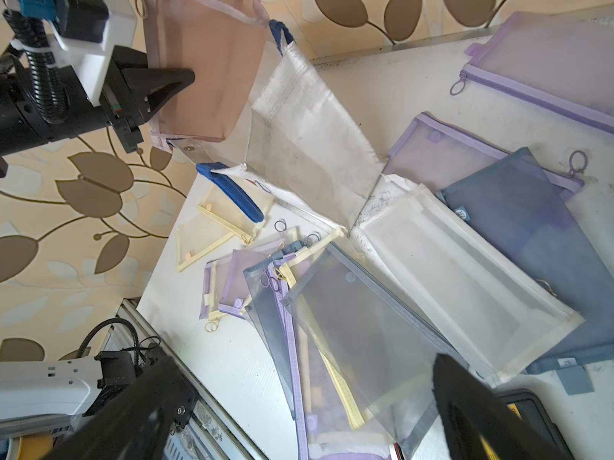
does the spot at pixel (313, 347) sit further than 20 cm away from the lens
yes

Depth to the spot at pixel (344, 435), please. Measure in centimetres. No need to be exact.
35 cm

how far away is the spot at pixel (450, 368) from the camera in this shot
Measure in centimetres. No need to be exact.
9 cm

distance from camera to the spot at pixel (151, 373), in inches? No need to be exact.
3 in

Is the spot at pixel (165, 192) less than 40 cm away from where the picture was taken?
no

